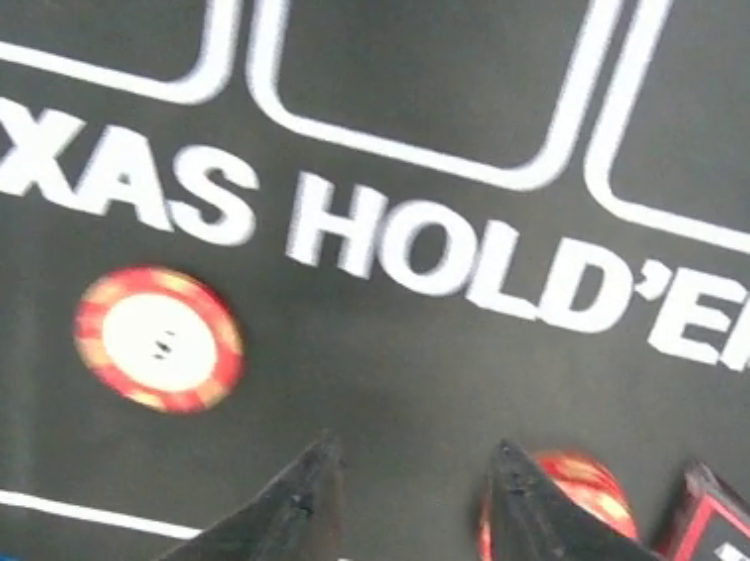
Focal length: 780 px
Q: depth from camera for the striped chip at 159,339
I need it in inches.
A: 8 in.
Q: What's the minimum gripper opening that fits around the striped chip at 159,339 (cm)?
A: 4 cm.
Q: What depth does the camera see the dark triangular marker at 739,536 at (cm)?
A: 22 cm.
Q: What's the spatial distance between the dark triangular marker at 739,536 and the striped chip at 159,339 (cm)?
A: 17 cm.
